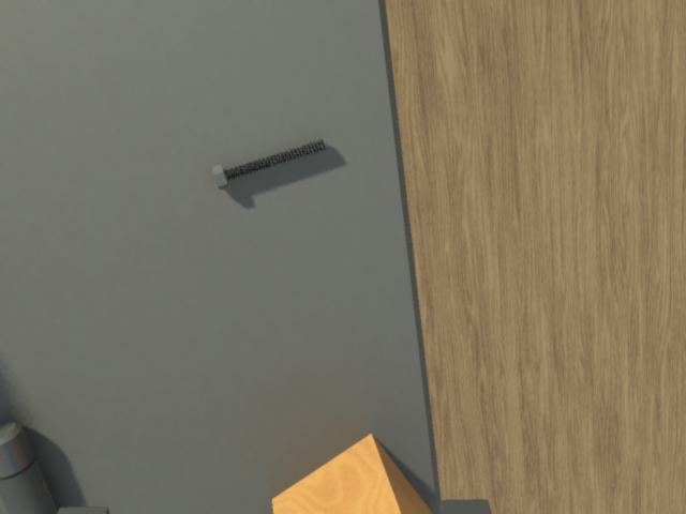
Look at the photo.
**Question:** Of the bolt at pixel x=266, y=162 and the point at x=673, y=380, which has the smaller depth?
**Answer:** Going with the bolt at pixel x=266, y=162.

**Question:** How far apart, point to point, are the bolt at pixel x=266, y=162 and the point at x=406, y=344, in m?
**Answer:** It's about 0.058 m.

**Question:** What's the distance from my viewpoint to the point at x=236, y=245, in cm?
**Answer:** Roughly 15.3 cm from the viewpoint.

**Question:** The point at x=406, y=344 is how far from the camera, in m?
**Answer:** The camera is 0.168 m from the point at x=406, y=344.

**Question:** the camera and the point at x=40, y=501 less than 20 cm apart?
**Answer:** yes

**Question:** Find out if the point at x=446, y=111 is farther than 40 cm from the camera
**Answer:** yes

